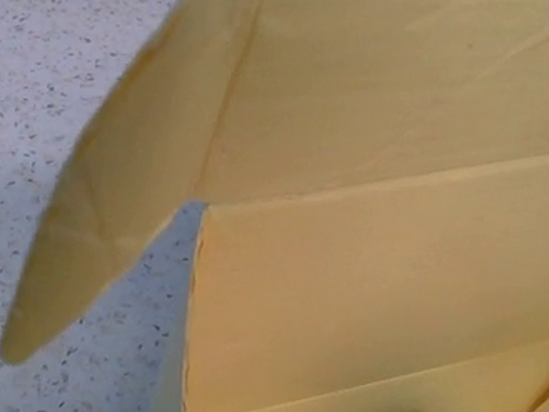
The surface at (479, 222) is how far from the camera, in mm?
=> around 126 mm
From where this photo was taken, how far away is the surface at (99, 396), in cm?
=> around 20.7 cm
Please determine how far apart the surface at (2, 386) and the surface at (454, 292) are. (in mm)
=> around 144 mm
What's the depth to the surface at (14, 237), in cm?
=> around 24.4 cm
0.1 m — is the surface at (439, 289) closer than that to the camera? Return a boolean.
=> false
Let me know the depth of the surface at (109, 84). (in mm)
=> around 322 mm
